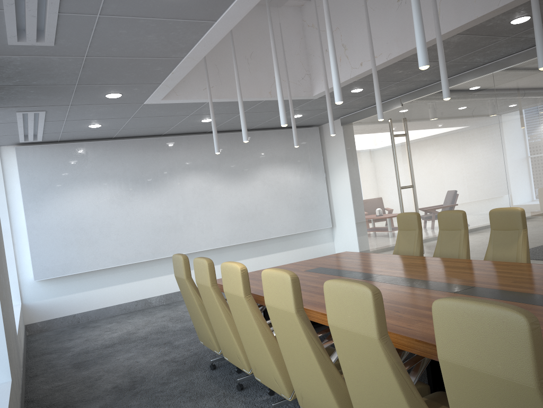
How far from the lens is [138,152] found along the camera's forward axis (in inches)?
375

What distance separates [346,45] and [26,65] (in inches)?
172

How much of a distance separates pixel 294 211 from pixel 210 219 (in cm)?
208

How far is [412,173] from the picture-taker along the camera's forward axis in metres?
9.10

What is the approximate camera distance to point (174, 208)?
980 centimetres

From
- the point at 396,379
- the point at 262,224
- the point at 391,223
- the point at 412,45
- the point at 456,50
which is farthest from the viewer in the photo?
the point at 262,224

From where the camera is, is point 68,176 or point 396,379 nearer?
point 396,379

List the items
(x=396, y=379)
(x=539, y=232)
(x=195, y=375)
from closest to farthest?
(x=396, y=379), (x=195, y=375), (x=539, y=232)

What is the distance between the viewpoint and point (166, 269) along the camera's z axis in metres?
9.87

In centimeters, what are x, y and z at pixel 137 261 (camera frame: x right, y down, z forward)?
(-268, 115, 940)

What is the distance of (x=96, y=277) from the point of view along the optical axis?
30.3 feet

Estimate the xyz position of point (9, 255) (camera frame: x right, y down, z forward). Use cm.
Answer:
(-475, 93, 854)

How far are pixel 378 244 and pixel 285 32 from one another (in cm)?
496

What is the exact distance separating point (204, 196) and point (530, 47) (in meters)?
6.50

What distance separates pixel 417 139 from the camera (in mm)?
8885

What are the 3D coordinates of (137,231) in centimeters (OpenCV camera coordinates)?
(-268, 55, 943)

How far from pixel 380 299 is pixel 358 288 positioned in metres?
0.13

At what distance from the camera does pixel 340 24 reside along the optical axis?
23.1 ft

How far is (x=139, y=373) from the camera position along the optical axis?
571 centimetres

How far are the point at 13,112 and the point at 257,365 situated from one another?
4.83 metres

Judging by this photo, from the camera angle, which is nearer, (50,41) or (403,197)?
(50,41)

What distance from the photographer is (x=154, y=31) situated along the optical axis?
4.20m
